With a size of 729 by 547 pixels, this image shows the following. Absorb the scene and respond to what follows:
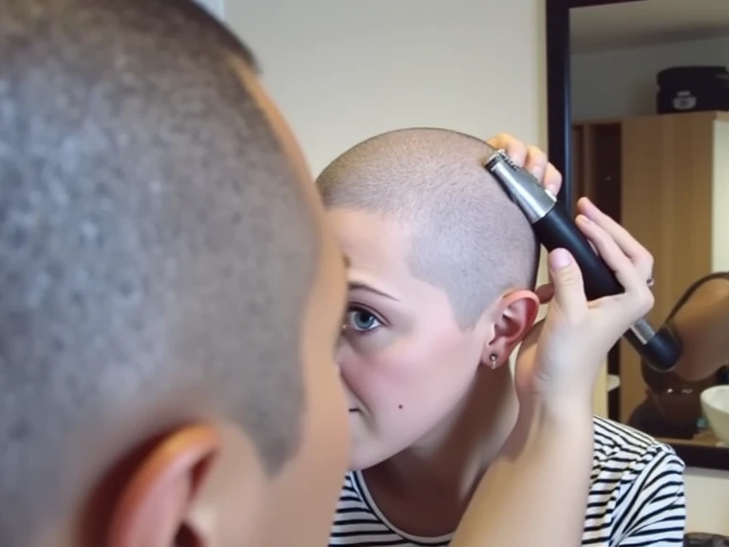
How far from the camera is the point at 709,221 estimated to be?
1532 millimetres

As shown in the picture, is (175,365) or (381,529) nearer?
(175,365)

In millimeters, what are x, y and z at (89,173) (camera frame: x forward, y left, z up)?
(315, 103, 38)

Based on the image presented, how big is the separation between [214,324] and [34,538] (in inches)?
4.1

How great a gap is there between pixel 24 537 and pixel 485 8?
62.6 inches

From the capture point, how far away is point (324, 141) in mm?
1943

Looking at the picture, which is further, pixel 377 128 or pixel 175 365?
pixel 377 128

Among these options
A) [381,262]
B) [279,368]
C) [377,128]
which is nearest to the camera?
[279,368]

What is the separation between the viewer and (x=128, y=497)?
323mm

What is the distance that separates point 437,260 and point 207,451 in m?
0.48

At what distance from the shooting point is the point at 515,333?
33.3 inches

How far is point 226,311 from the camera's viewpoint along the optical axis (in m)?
0.35

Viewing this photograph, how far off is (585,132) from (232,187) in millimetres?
1384

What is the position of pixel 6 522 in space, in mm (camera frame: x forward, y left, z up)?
(309, 131, -91)

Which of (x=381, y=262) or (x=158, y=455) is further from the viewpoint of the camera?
(x=381, y=262)

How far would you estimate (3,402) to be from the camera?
0.30m

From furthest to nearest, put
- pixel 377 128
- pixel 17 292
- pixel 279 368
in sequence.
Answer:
pixel 377 128, pixel 279 368, pixel 17 292

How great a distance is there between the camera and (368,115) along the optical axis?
1.88 m

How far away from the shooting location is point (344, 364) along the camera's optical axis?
78 cm

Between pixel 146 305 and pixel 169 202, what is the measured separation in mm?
42

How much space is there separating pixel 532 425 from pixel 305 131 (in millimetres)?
1326

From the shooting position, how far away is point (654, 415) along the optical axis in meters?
1.61

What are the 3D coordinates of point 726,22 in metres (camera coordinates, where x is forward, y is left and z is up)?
(1.49, -0.67, 0.46)
